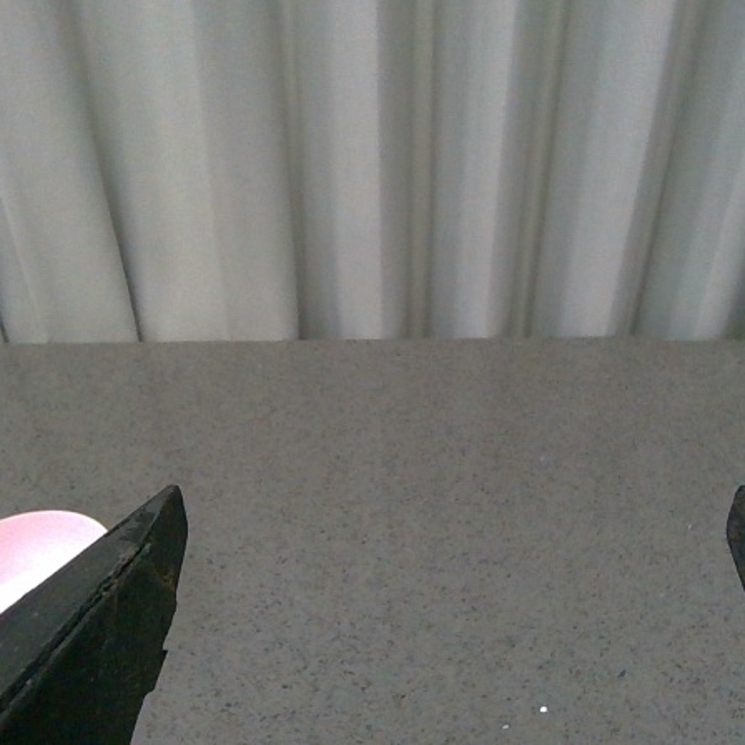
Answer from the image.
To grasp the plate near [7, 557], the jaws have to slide left.
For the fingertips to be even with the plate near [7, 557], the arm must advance 9 in.
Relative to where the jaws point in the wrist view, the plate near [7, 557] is 10 in down.
